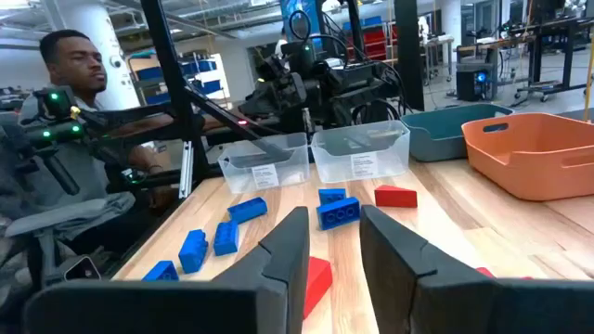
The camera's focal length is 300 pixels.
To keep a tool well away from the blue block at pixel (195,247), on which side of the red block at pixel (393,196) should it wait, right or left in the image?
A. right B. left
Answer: A.
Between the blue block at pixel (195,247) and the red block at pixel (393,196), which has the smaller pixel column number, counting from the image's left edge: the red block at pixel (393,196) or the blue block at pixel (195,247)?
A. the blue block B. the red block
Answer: A.
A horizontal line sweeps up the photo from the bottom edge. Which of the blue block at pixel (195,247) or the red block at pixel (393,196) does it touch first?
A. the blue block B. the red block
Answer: A.
